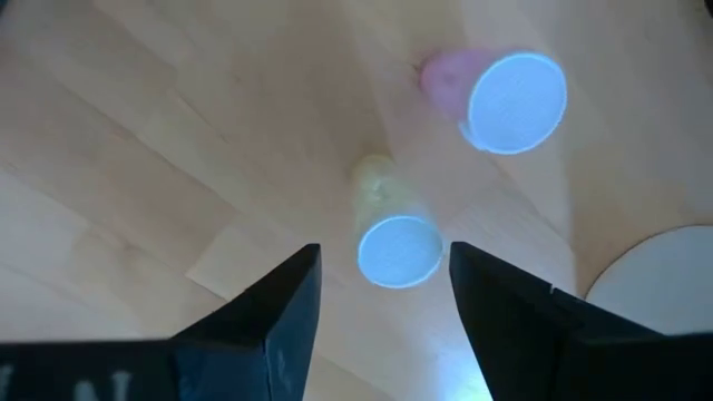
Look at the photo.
What's the front-to-back distance from the yellow bottle @ [396, 238] to pixel [277, 58], relative to the camera? ~37 mm
Is pixel [21, 189] located more distant from the camera compared to the pink bottle @ [507, 101]? (yes/no) yes
Taking depth into account, what's the distance between the pink bottle @ [507, 101] and the yellow bottle @ [396, 238]? ~47 mm
Give me the range from the camera to pixel [515, 159]. ~164 mm
I want to know how far pixel [79, 202] is from the camera. ~161 mm
Of pixel [690, 186] and pixel [32, 149], which sits deeper in the scene? pixel [690, 186]
